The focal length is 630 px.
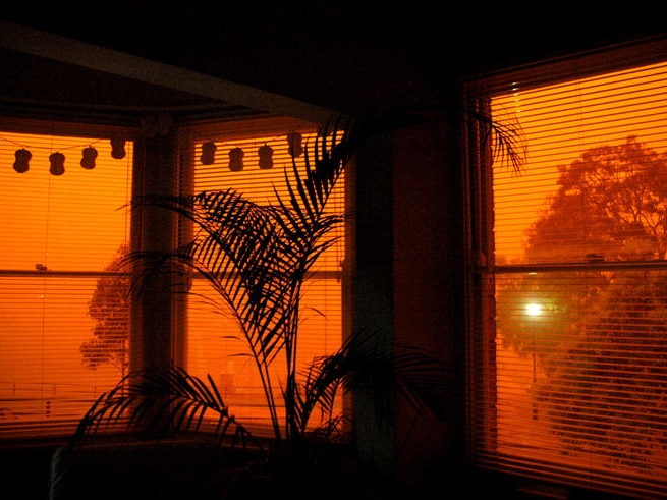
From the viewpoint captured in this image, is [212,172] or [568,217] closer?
[568,217]

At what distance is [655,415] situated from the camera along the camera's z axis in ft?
7.76

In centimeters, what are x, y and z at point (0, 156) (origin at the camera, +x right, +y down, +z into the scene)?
(-177, -50, 339)

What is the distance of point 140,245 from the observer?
3.50 m

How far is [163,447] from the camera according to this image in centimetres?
231

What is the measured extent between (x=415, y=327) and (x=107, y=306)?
174cm

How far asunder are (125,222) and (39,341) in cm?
77

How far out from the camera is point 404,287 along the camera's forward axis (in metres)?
2.71

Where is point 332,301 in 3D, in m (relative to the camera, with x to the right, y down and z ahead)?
(0.00, 0.26, 3.22)

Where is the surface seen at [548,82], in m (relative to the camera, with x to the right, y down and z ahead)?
(0.93, -0.72, 2.73)

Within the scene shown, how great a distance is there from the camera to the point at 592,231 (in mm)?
2558

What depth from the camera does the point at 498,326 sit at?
2784 mm

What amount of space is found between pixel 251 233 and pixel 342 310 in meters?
1.04

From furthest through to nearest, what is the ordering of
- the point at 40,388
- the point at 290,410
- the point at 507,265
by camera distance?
the point at 40,388 → the point at 507,265 → the point at 290,410

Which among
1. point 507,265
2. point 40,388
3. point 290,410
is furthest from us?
point 40,388

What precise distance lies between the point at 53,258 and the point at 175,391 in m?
1.58

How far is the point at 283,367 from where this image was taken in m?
3.34

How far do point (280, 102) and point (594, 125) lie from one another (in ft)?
4.20

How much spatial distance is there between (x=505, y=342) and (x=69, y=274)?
227cm

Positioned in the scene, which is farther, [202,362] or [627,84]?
[202,362]

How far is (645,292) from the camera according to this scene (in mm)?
2421

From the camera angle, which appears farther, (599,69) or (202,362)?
(202,362)

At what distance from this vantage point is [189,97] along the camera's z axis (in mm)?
3441
